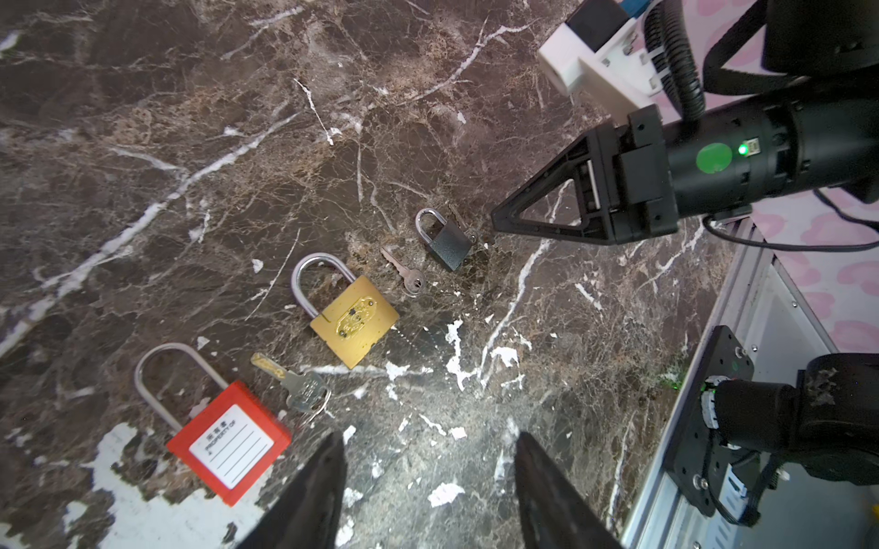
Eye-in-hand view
[INFO] closer to TCP (the padlock seen at (233, 439)/the silver key seen at (413, 277)): padlock
[INFO] measured fingertip distance to the lock seen at (450, 246) (cm): 17.2
